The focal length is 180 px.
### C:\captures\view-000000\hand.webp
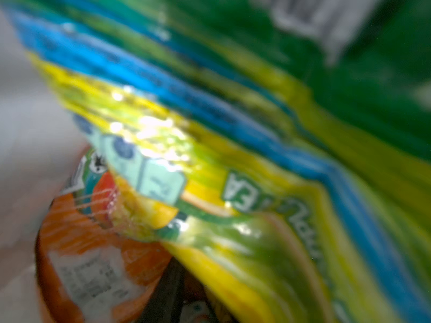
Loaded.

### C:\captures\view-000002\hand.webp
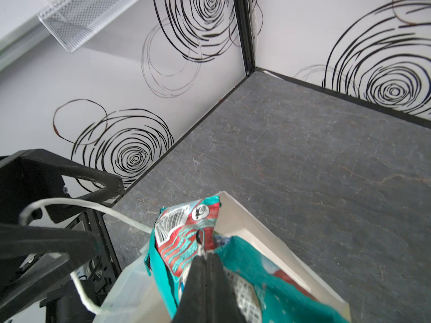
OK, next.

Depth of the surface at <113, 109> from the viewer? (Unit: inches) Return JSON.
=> {"result_in": 18.9}
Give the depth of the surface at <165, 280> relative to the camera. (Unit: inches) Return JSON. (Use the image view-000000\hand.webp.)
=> {"result_in": 2.9}
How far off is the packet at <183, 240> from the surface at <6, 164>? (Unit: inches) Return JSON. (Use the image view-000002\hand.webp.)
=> {"result_in": 5.9}
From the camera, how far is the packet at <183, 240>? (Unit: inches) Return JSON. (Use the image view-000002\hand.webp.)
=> {"result_in": 4.2}
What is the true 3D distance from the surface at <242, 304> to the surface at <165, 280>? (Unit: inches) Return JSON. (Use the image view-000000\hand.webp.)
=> {"result_in": 1.3}
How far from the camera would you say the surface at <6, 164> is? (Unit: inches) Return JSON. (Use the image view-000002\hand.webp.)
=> {"result_in": 5.1}
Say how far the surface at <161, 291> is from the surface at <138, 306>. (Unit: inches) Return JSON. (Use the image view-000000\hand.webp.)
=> {"result_in": 0.9}
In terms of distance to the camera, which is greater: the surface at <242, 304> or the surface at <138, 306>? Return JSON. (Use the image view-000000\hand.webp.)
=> {"result": "surface at <138, 306>"}
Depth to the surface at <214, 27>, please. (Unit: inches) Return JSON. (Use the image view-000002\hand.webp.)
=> {"result_in": 21.9}
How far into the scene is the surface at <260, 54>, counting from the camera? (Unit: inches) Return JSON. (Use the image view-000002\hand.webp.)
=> {"result_in": 26.4}
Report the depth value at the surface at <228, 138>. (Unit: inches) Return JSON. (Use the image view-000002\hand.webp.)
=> {"result_in": 21.6}
